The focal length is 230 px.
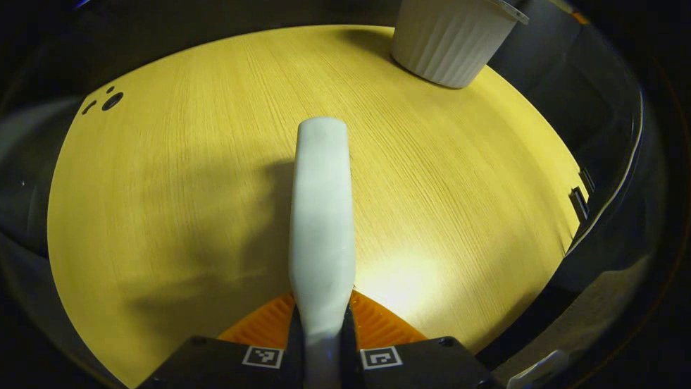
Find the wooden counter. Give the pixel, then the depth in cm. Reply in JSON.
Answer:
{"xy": [165, 213], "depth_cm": 18.1}

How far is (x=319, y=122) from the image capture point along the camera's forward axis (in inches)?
5.82

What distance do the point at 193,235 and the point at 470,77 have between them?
51.8 cm

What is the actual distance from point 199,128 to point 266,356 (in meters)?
0.286

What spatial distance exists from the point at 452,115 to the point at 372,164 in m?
0.198

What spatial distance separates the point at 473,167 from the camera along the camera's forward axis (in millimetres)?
281

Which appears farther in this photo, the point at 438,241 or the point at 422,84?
the point at 422,84

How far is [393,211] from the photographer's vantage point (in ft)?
0.755

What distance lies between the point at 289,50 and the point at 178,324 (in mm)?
502

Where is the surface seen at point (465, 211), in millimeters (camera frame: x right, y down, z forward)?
(148, 23, 247)

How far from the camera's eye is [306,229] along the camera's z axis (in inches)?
4.52

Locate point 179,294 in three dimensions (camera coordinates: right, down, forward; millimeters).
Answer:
(-153, 110, 151)

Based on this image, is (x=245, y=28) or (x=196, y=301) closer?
(x=196, y=301)

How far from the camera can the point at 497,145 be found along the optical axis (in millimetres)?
316

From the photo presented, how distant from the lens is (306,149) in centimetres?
13.7

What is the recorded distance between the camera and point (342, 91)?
0.981ft

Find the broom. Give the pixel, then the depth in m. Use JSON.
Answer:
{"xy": [321, 213], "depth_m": 0.118}

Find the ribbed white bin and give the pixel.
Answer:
[450,27]

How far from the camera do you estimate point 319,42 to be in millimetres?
365

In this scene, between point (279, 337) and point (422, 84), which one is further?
point (422, 84)
